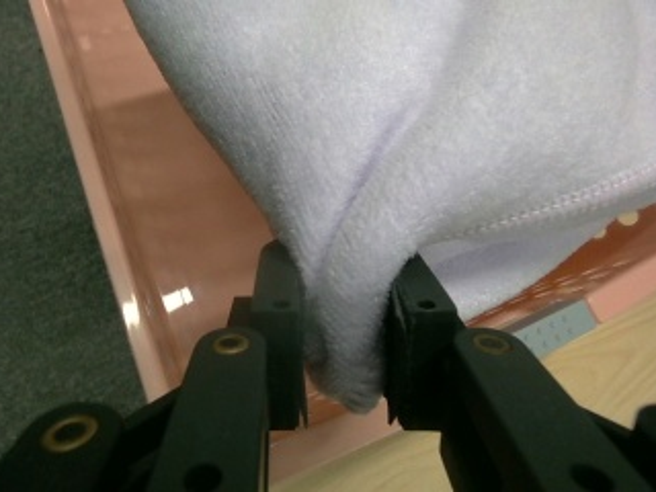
Relative to the camera, the spot at pixel column 25, row 234 is deeper than the spot at pixel column 308, row 255 by 676 millimetres.
The vector from the spot at pixel column 195, row 206 to the spot at pixel column 173, row 240 has a length of 22 millimetres.
The 3D distance between the basket floor at pixel column 167, row 185 and the spot at pixel column 499, row 290 comes to 166 millimetres.
The distance of the spot at pixel column 25, row 234 from the spot at pixel column 167, row 91 is about 706 millimetres.
